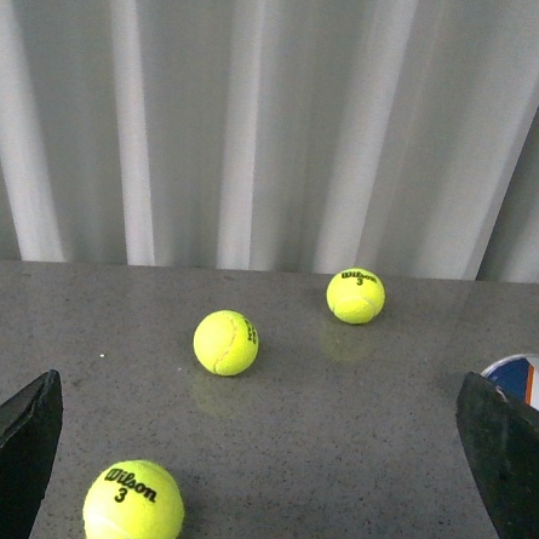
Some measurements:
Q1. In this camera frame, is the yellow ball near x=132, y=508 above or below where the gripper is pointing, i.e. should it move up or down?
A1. From the wrist cam's viewpoint, getting the tool on the yellow ball near x=132, y=508 means going down.

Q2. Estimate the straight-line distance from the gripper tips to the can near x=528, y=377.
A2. Measured at the fingertips, my distance to the can near x=528, y=377 is 12.9 inches.

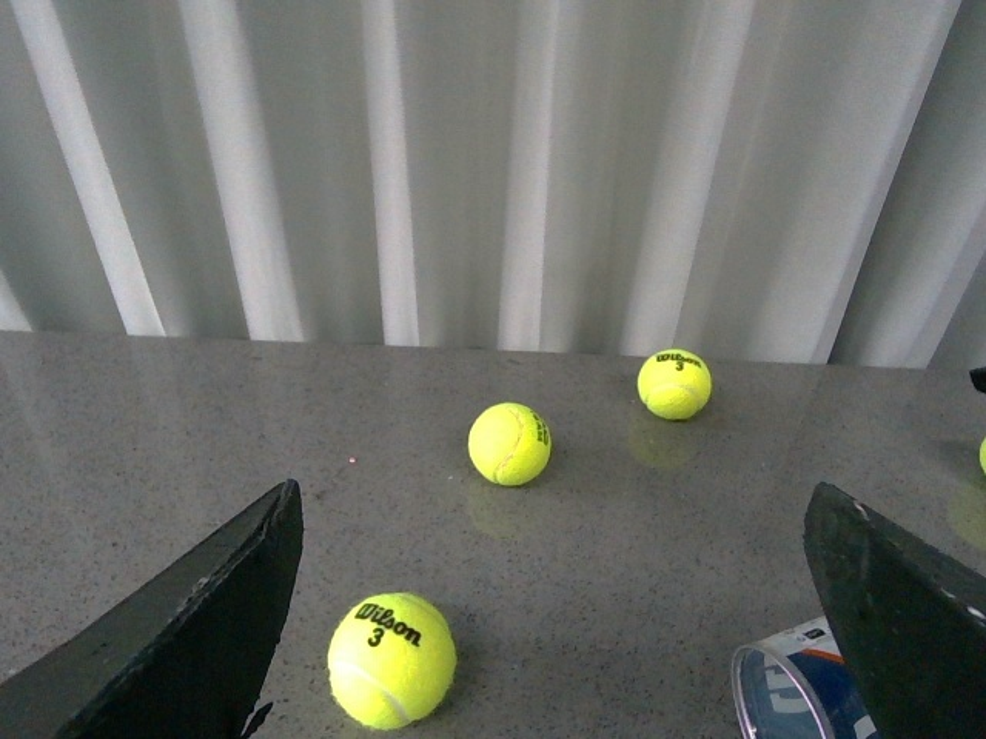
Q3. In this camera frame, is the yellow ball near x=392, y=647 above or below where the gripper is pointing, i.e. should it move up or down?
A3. From the wrist cam's viewpoint, getting the tool on the yellow ball near x=392, y=647 means going down.

